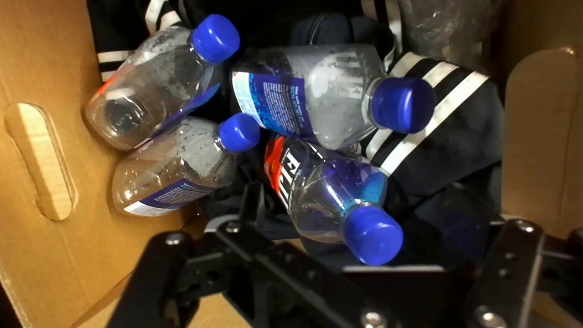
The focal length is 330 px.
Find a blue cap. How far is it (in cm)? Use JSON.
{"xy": [215, 34], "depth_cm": 24.3}
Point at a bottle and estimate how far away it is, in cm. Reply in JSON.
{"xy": [165, 81], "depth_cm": 26.4}
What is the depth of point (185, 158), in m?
0.285
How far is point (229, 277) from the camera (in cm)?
11.7
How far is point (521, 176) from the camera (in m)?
0.177
